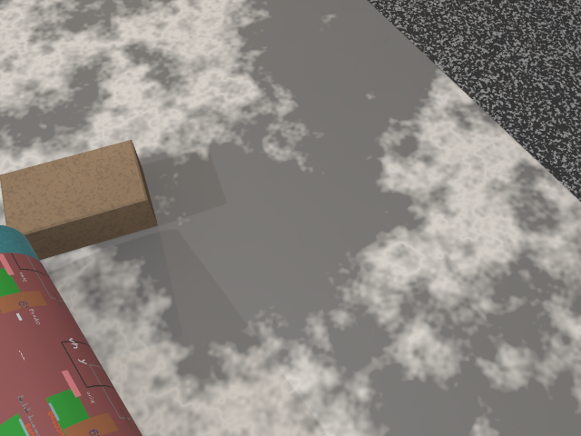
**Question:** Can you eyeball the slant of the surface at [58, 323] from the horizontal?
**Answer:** 59 degrees

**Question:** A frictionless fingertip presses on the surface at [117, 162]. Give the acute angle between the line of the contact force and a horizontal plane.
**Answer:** 90 degrees

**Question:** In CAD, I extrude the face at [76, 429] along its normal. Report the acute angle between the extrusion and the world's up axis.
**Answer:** 33 degrees

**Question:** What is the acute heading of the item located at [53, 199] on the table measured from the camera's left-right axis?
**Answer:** 19 degrees

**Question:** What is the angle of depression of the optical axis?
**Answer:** 60 degrees

